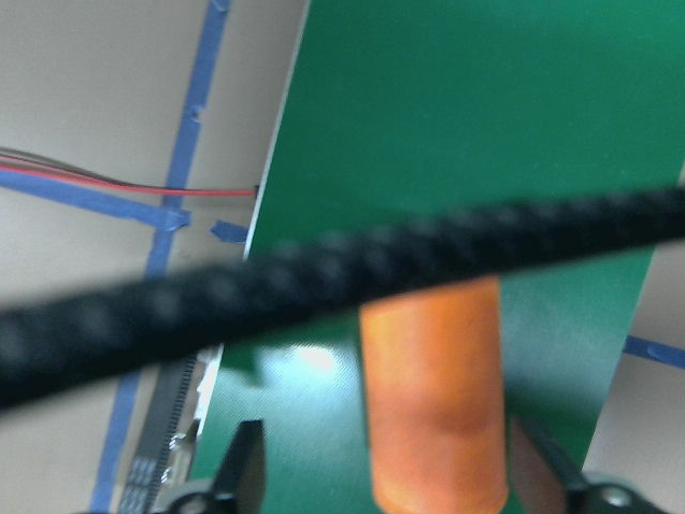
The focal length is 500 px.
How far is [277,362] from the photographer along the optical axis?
0.18m

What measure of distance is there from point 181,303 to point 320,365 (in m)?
0.06

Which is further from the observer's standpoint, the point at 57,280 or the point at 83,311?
the point at 57,280

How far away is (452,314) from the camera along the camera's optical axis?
15.5cm

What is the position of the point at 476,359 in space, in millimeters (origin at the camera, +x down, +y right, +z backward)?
(32, 43, -157)

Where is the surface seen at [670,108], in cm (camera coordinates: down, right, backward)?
(-5.4, 11.9, -18.0)

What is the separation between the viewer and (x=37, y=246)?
0.24 m

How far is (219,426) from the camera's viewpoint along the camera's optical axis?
18.5cm

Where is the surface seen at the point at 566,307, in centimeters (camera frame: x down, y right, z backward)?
(1.9, 8.3, -18.5)

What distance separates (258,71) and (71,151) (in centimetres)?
9.7

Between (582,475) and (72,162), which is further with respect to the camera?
(72,162)

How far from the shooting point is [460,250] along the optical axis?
174mm

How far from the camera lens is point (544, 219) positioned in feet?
0.59

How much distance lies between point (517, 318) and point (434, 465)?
62mm

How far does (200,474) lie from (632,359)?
0.23 meters

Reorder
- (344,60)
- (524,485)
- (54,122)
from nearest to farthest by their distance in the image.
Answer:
(524,485) < (344,60) < (54,122)

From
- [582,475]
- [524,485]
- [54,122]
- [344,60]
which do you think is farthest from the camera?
[54,122]

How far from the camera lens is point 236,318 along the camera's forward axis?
0.15m

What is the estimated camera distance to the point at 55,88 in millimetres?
236

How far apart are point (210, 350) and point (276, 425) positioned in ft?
0.15

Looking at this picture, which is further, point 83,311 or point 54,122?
point 54,122

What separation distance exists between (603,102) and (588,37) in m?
0.02

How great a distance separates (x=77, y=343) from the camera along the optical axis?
0.13 m
